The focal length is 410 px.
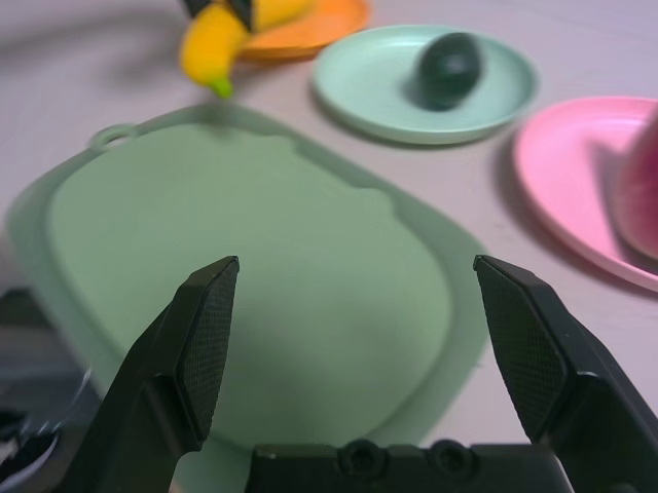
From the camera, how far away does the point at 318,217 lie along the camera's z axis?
0.280 metres

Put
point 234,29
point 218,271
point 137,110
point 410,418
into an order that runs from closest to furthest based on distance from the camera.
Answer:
point 218,271, point 410,418, point 234,29, point 137,110

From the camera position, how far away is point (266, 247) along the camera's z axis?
0.265 metres

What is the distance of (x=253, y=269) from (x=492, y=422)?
0.156m

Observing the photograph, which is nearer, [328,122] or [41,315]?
[41,315]

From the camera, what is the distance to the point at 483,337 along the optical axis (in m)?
0.219

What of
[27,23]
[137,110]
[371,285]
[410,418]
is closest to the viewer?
[410,418]

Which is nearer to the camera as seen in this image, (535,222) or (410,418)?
(410,418)

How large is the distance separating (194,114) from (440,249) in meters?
0.253

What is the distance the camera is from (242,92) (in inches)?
15.46

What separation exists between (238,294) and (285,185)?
3.85 inches

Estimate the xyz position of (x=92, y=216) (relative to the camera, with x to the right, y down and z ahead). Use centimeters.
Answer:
(-16.6, -2.1, 28.9)

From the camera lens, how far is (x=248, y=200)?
29.3 centimetres

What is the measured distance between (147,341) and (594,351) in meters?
0.091

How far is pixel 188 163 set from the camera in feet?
1.055

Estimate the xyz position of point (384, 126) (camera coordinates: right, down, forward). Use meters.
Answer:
(0.047, -0.093, 0.314)

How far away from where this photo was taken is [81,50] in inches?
18.30

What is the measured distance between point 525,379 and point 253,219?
0.712 ft

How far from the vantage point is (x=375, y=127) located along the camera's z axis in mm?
320

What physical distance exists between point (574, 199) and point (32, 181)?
16.03 inches

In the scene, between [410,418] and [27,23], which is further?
[27,23]

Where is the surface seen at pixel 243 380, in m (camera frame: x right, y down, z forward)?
(-0.041, 0.070, 0.209)

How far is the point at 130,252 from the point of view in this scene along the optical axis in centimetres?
26.7
